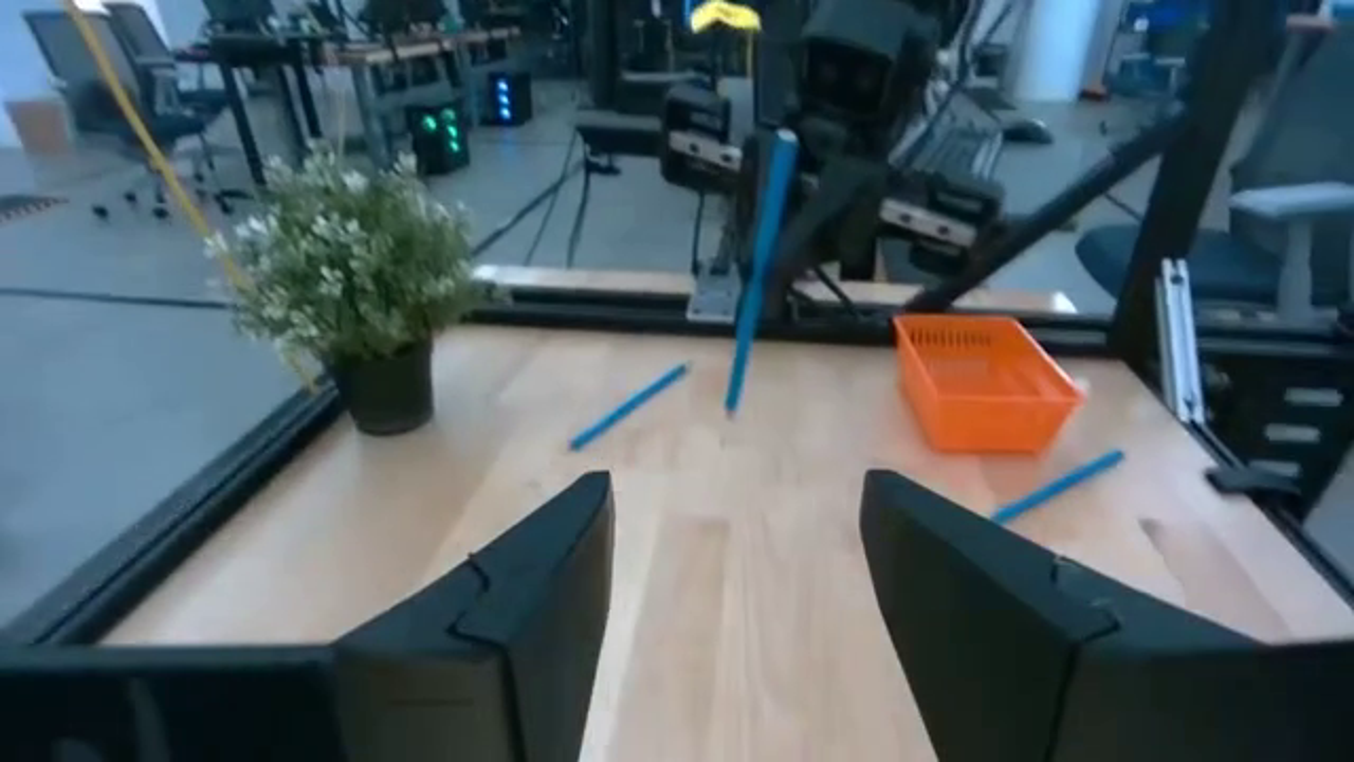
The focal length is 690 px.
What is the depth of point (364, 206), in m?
0.47
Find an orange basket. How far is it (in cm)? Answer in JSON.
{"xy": [984, 373], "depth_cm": 63.8}
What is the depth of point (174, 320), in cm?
281.8
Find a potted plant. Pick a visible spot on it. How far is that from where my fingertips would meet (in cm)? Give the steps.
Where the fingertips would meet: at (745, 507), depth ≈ 11.0 cm
Potted plant: at (350, 257), depth ≈ 45.5 cm
Forward = object depth - fingertip depth = 45.5 - 11.0 = 34.5 cm
Right of the fingertips ≈ -23.2 cm
Down from the fingertips ≈ -10.6 cm
Distance = √(forward² + right² + down²) = √(34.5² + (-23.2)² + (-10.6)²) = 42.9 cm
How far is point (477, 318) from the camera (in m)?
0.76
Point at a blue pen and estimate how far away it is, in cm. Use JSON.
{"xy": [1107, 462], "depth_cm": 52.8}
